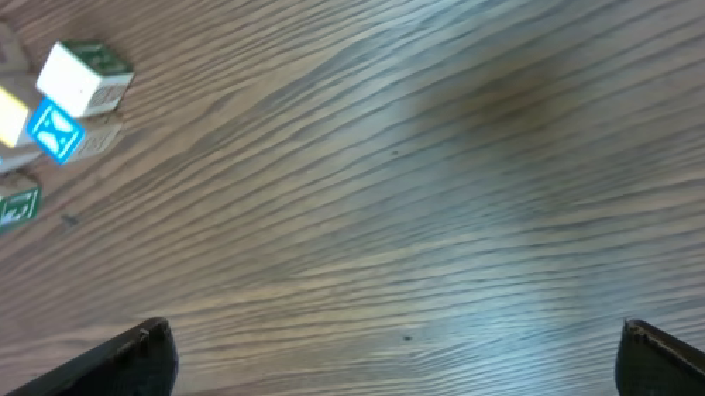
Question: Which half of the photo would you search to find the pale cube at pixel (85, 78), right or left?
Answer: left

Question: If someone wants to set a spoon beside the pale cube at pixel (85, 78) on the same side as the gripper, which side, right or left, in the camera's view should they use?
Answer: right

